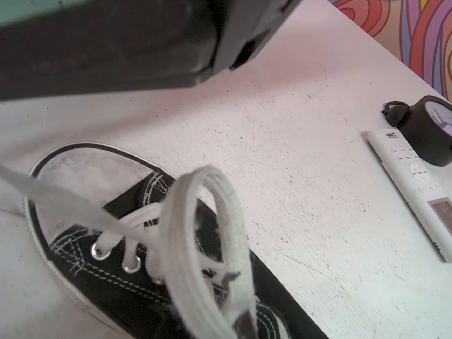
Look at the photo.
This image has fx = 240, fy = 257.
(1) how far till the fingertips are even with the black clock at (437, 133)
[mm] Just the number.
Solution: 220
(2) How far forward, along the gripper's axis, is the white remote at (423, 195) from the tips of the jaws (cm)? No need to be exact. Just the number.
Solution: 15
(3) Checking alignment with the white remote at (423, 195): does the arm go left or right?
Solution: right
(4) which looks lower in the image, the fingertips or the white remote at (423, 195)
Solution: the fingertips
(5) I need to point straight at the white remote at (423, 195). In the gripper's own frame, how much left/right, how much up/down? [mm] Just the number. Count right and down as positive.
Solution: [205, 37]
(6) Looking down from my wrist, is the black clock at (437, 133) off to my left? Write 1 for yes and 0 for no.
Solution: 0
